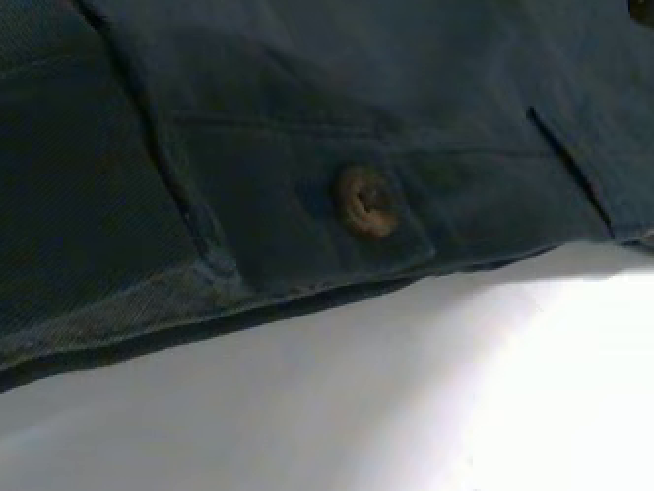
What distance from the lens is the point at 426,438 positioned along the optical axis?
6.59 inches

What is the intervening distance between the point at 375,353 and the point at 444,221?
42mm

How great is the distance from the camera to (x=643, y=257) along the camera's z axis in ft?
0.871

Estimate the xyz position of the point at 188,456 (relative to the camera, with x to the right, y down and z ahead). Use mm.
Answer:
(-24, 37, 139)

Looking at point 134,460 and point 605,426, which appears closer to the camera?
point 134,460

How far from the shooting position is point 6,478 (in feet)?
0.402

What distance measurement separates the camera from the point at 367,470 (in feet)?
0.509

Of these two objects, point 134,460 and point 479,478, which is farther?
point 479,478

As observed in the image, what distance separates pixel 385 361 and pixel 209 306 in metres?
0.045

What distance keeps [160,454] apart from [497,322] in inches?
3.98

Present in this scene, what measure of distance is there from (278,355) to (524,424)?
6.3 cm

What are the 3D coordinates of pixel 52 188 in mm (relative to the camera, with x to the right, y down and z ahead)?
(-50, -11, 142)

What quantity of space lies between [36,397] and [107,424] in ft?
0.042

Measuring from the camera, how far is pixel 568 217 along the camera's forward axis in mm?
227

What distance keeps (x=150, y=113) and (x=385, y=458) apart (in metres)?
0.086

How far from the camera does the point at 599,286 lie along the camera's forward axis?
239mm

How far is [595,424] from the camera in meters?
0.196

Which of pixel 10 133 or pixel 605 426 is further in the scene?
pixel 605 426

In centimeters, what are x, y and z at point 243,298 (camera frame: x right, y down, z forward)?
(-1.7, 1.1, 15.8)

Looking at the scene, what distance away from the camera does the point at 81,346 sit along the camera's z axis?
0.136 meters

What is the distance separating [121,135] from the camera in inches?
6.18
